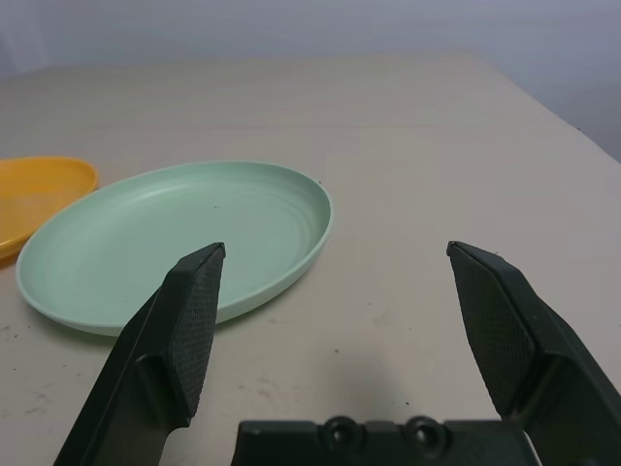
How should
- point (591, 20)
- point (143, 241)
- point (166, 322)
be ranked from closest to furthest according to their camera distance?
point (166, 322) < point (143, 241) < point (591, 20)

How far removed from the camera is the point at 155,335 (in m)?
0.08

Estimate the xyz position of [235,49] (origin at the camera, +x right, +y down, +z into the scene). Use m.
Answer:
(-0.133, -0.350, 0.725)

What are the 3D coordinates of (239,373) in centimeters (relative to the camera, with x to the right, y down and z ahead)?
(-3.0, 6.4, 17.4)

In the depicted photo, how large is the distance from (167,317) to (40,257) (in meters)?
0.18

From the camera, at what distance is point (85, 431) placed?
0.06 m

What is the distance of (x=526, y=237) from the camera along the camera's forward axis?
0.24 m

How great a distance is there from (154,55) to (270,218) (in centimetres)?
64.0

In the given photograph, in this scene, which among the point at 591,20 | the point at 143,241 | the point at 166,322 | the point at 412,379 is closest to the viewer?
the point at 166,322

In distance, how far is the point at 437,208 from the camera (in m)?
0.28

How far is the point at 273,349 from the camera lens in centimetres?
18.4

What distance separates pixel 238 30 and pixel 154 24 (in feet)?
0.52

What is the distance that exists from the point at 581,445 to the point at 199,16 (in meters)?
0.81

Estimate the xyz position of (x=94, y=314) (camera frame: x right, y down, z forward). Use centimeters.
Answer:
(-11.1, 4.3, 19.9)

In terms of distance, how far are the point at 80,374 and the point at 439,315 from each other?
176mm

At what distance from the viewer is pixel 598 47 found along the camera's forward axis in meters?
0.68

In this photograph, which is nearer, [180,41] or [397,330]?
[397,330]

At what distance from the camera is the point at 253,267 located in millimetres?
228

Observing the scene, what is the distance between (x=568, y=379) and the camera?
7.4 cm

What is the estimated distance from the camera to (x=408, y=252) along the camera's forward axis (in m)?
0.24

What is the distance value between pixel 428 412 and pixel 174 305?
0.12m

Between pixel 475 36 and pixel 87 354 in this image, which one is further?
pixel 475 36

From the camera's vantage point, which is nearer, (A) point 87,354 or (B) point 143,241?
(A) point 87,354
